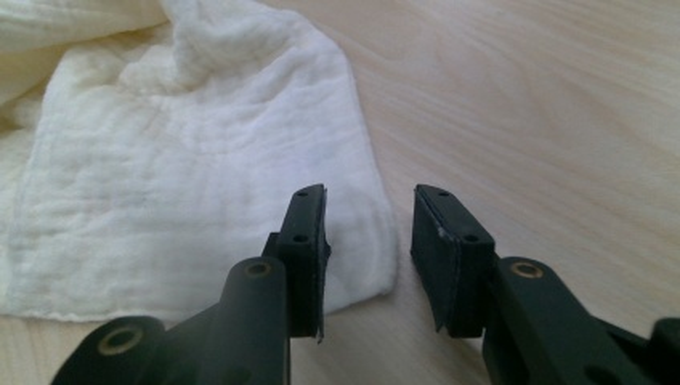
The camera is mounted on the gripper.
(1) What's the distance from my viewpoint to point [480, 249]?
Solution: Approximately 2.7 inches
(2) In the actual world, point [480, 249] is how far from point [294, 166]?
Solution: Approximately 2.8 inches
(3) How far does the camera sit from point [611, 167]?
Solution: Approximately 4.3 inches
